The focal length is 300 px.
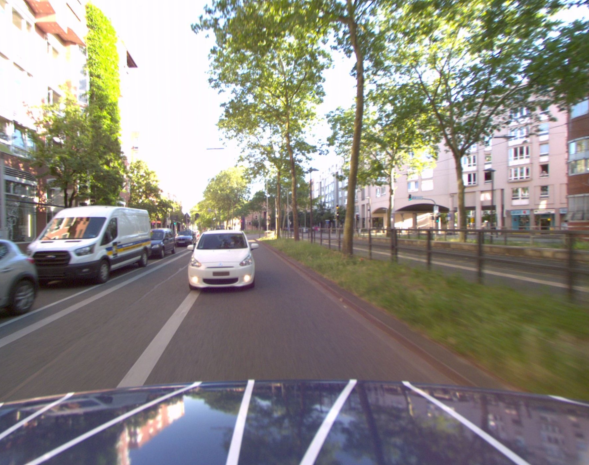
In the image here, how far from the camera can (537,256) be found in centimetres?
1461

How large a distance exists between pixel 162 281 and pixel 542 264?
45.8 feet

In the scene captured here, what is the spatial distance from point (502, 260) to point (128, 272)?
1528 cm

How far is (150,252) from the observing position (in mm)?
12391

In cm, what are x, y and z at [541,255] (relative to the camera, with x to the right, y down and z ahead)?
(1022, 96, 1447)

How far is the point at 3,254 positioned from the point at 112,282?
443cm

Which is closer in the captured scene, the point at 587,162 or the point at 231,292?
the point at 231,292

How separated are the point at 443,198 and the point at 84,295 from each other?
5433 centimetres

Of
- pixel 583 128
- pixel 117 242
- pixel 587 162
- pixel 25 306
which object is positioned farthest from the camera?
pixel 587 162

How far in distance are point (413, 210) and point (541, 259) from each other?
4620 cm

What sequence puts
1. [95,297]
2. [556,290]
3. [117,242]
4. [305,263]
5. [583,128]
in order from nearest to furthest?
[556,290]
[95,297]
[117,242]
[305,263]
[583,128]

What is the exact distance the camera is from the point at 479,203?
1919 inches

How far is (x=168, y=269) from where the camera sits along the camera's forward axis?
38.8 ft

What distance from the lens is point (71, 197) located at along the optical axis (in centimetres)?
1893

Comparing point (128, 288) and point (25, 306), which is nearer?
point (25, 306)

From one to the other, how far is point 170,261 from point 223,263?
29.4 feet

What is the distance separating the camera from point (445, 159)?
172ft

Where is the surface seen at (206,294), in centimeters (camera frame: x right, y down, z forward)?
(-227, 156, 738)

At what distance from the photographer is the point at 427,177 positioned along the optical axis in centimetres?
5439

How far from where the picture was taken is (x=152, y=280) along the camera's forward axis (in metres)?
9.29

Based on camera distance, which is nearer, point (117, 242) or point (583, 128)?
point (117, 242)

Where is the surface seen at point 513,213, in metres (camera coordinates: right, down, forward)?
(29.16, -2.61, 46.11)

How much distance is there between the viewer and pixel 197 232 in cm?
3198
